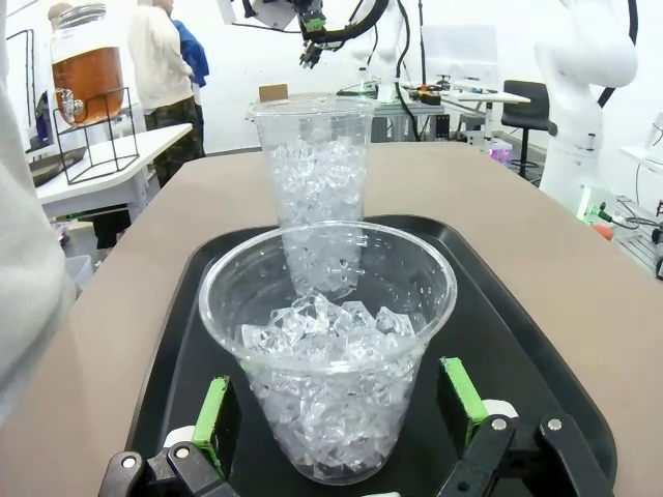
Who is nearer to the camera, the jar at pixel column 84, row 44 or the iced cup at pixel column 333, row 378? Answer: the iced cup
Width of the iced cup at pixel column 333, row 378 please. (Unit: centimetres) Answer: 8.5 centimetres
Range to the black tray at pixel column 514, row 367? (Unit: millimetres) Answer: 225 millimetres
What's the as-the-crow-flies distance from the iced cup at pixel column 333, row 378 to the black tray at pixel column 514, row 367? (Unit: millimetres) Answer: 175 millimetres
